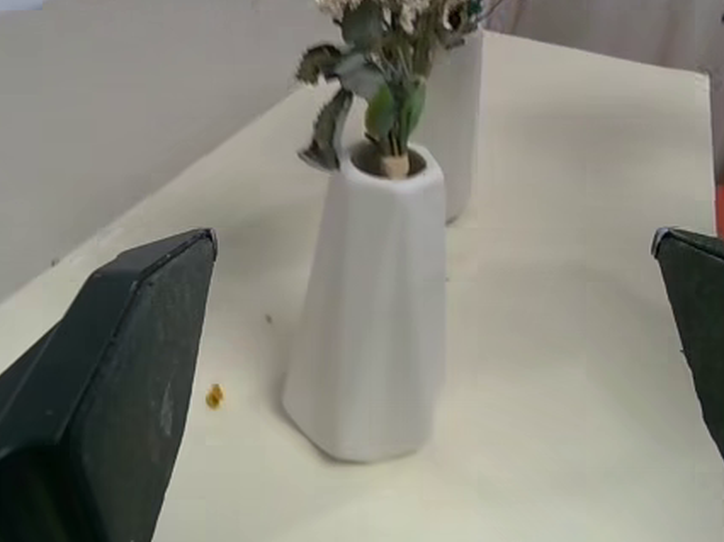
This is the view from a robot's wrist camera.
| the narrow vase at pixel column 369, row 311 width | 2.5 in |
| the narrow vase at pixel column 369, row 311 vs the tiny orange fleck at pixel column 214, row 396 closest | The narrow vase |
